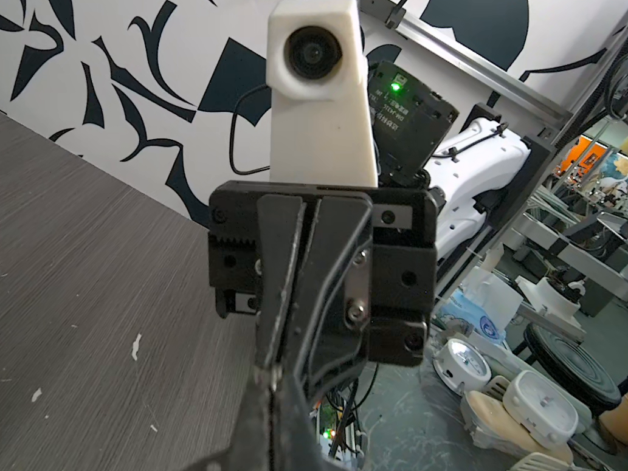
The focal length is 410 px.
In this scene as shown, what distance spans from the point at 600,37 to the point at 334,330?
2.347 feet

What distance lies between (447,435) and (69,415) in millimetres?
517

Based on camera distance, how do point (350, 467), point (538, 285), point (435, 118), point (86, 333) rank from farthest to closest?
point (538, 285)
point (350, 467)
point (86, 333)
point (435, 118)

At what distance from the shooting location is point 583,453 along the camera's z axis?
0.774m

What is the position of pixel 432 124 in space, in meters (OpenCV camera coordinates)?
(0.066, -0.060, 0.234)

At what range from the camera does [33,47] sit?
64.7cm

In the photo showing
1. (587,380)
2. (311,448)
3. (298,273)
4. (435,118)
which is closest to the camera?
(311,448)

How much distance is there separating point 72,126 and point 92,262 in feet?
1.111

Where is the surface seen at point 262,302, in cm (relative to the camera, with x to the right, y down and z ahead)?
(-1.6, 1.8, 12.5)

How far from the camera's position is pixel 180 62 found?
25.98 inches

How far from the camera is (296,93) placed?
14.5 cm

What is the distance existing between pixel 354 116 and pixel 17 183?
58.9 centimetres

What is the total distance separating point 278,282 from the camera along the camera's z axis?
13.0 cm

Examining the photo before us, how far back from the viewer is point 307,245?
14.4cm

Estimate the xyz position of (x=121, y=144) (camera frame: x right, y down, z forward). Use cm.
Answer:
(-36.8, -16.3, 72.7)

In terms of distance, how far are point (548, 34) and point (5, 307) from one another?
2.657 ft

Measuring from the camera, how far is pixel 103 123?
70.8 centimetres

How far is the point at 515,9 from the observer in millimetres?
620

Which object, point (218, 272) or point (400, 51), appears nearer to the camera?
point (218, 272)

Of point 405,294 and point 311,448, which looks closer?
point 311,448

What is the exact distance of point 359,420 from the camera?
588 millimetres

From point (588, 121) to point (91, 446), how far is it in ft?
2.474
